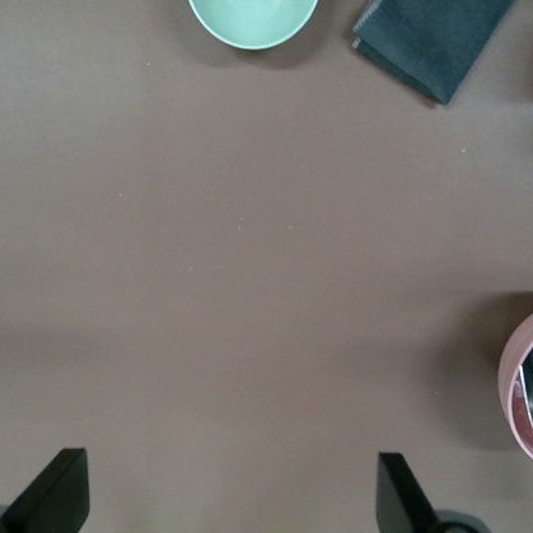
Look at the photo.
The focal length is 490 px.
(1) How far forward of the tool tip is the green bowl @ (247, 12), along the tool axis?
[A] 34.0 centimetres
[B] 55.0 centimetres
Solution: [A] 34.0 centimetres
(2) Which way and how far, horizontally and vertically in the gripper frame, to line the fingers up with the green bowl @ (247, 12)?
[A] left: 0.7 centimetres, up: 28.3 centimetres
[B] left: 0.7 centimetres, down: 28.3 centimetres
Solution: [A] left: 0.7 centimetres, up: 28.3 centimetres
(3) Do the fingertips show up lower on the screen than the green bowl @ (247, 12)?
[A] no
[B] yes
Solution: [B] yes
